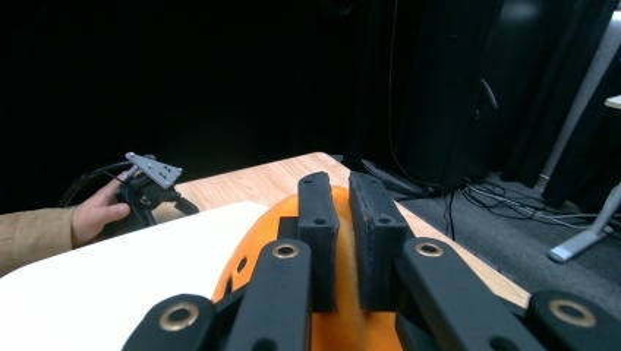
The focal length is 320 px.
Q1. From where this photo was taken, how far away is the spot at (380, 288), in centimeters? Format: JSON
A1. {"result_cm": 8.1}

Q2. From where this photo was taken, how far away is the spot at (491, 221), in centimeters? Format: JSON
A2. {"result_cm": 168.2}

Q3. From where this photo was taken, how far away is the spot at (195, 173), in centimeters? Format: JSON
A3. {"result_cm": 144.7}

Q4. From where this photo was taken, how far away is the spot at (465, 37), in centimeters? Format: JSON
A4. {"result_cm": 142.7}

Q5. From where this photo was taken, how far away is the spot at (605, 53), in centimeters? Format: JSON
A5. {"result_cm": 165.6}

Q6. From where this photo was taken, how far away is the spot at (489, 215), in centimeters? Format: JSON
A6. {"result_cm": 172.5}

